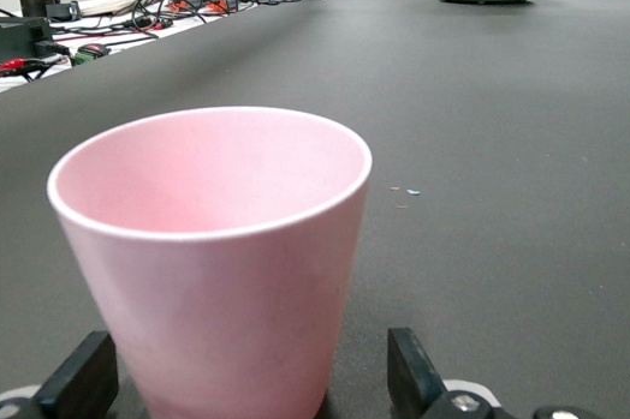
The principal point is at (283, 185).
Please state where the pink cup is relative to the camera as three numbers (x, y, z) in centimeters, using axes x right, y down, z forward. Answer: [-2.4, 1.1, 15.1]
